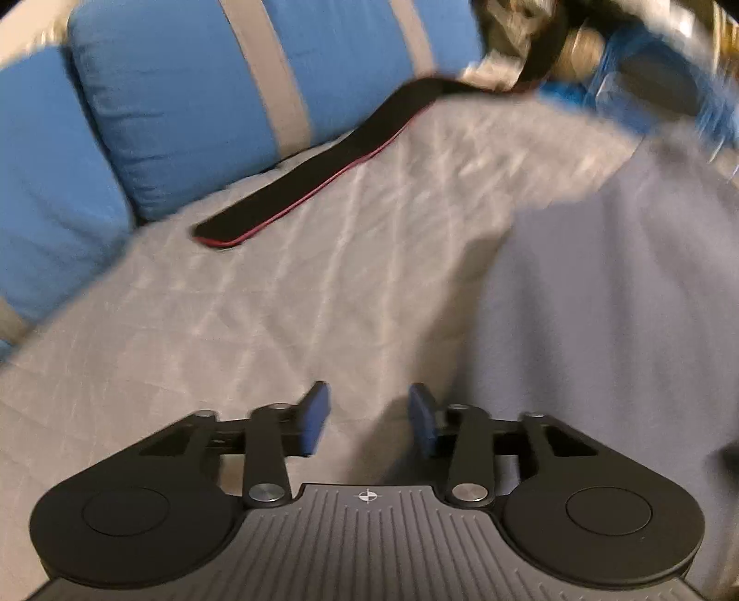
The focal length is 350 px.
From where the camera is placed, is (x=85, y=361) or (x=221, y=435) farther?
(x=85, y=361)

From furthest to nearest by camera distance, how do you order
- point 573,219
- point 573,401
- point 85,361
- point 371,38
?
1. point 371,38
2. point 85,361
3. point 573,219
4. point 573,401

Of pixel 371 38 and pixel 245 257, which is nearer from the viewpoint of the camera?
pixel 245 257

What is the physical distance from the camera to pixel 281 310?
0.797ft

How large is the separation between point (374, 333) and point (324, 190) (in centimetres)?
19.0

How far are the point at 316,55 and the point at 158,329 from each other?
1.141 ft

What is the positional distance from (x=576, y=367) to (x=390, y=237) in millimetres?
179

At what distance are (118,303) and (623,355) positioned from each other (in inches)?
15.77

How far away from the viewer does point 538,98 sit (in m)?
0.435

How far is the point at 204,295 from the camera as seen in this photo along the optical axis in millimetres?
261

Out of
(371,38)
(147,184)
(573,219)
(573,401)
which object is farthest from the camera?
(371,38)

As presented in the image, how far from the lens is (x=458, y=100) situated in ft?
1.350

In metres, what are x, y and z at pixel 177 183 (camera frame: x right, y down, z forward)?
(-0.203, -0.139, 0.313)

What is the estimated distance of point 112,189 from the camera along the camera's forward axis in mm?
278

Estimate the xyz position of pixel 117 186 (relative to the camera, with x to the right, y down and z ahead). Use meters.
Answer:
(-0.268, -0.137, 0.284)

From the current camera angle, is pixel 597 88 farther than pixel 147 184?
Yes

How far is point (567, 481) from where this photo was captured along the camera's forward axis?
0.188ft

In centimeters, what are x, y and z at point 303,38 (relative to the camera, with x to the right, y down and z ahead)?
(-7.4, -32.4, 30.7)

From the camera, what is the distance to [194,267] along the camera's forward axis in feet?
0.936

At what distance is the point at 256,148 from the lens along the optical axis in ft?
1.123

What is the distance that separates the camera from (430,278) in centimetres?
24.0

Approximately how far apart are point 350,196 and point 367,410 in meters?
0.222

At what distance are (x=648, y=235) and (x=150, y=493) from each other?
32.3 centimetres
